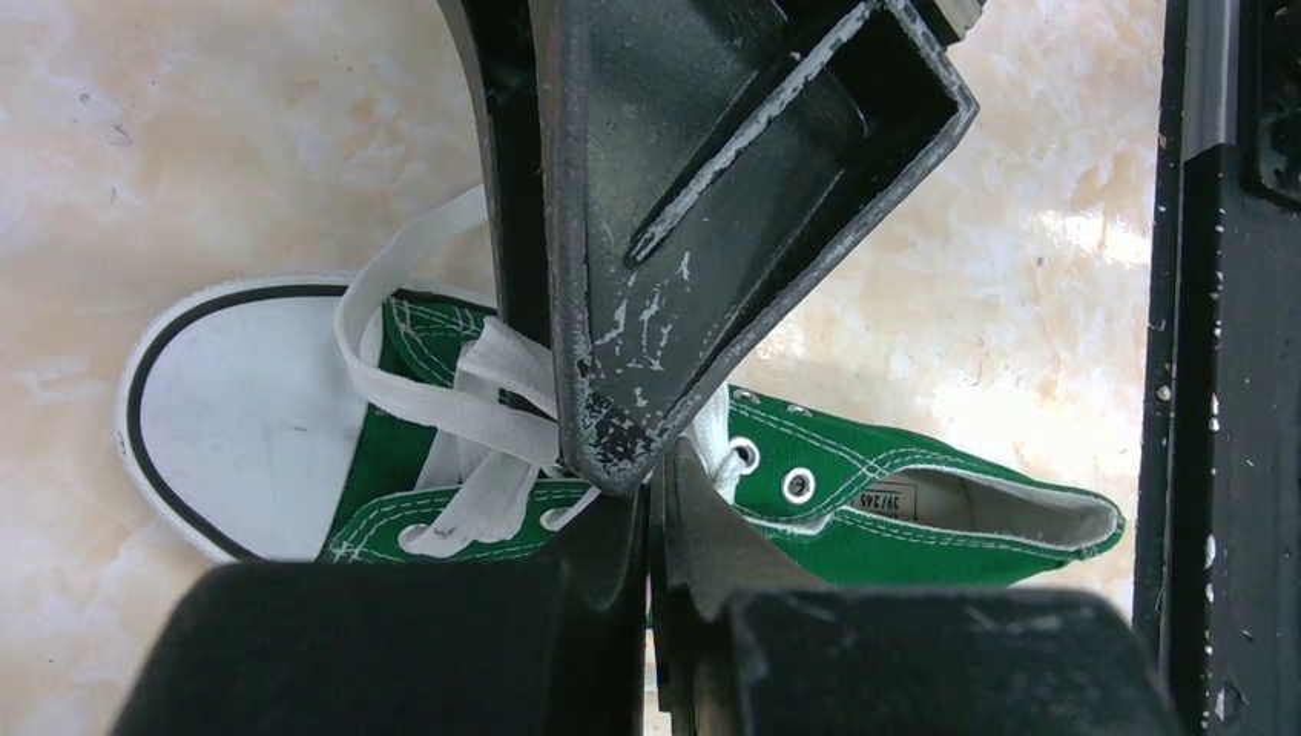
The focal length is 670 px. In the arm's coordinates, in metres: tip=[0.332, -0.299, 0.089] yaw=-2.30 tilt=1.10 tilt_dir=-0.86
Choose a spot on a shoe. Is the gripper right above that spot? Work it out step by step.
Shoe: pixel (309, 405)
Going straight down, the gripper lands at: (604, 471)
Gap right in the picture ≈ -0.079 m
Gap up in the picture ≈ 0.012 m
Picture right, in the arm's axes = (cos(yaw), sin(yaw)) = (cos(-2.30), sin(-2.30)) = (-0.666, -0.746)
Picture up, in the arm's axes = (-sin(yaw), cos(yaw)) = (0.746, -0.666)
Move = gap right × picture right + gap up × picture up = -0.079 × (-0.666, -0.746) + 0.012 × (0.746, -0.666) = (0.062, 0.051) m
New position = tip + move = (0.332, -0.299) + (0.062, 0.051) = (0.394, -0.248) m
Distance to move = √(0.062² + 0.051²) = 0.080 m
Lined up (within 0.02 m)? 0.080 ≥ 0.02, so no
